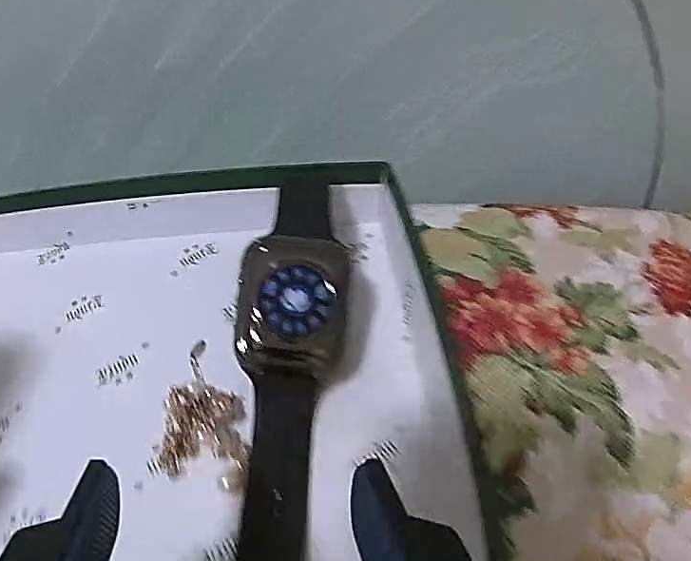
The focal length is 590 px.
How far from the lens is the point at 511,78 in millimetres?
311

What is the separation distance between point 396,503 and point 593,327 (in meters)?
0.185

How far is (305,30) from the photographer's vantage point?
0.284 metres

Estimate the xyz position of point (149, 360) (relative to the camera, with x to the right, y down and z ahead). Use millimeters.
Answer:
(-78, 32, 224)

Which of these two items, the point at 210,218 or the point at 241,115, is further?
the point at 241,115

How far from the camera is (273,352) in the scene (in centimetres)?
20.0

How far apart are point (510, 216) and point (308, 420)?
170mm

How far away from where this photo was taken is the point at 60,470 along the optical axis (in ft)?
0.605

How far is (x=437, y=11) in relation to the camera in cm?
28.3

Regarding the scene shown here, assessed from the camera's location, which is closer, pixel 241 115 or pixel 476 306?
pixel 476 306

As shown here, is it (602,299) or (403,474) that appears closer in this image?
(403,474)

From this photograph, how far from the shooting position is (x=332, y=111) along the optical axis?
0.317 meters

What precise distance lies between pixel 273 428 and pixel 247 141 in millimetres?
183

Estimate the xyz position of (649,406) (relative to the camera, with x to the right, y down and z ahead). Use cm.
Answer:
(13.1, 4.9, 22.1)

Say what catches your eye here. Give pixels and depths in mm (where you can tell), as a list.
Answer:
- box (93, 192): 260 mm
- black smartwatch (296, 305): 200 mm
- gold pearl bracelet (203, 424)

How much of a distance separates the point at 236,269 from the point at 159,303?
0.039m

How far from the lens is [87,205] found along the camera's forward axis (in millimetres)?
262

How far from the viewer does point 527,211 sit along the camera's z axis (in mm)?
314
